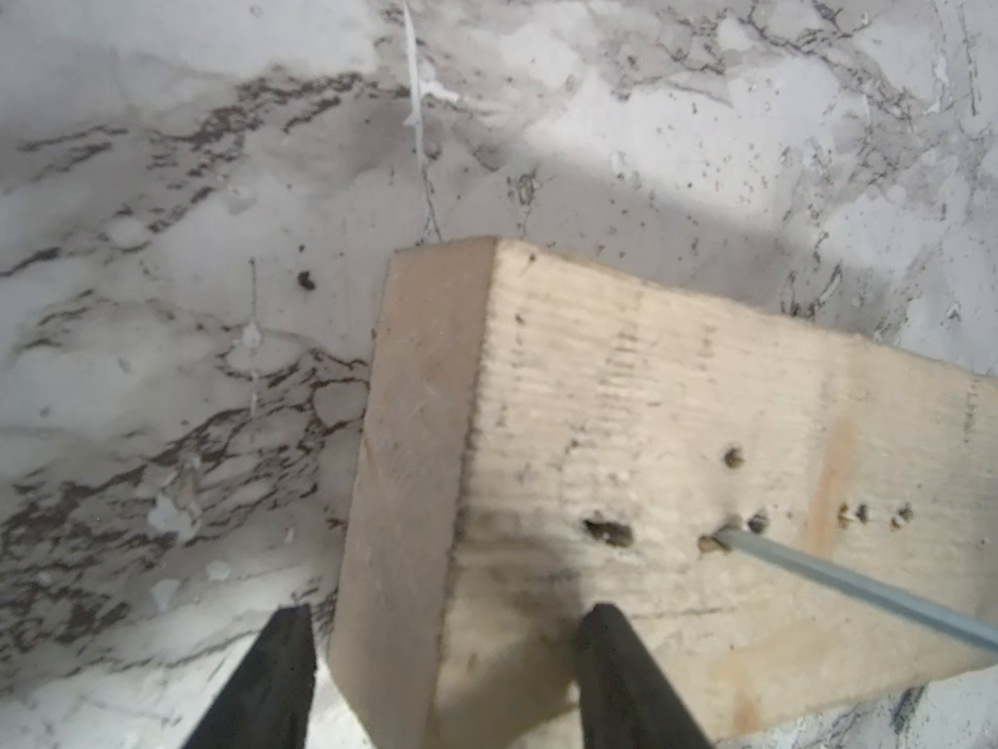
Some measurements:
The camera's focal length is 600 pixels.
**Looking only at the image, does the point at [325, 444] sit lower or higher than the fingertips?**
higher

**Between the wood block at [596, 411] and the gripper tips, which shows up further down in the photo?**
the gripper tips

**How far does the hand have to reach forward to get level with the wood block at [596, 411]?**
around 19 mm

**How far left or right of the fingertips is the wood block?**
right: 28 mm

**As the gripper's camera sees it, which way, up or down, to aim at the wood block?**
up

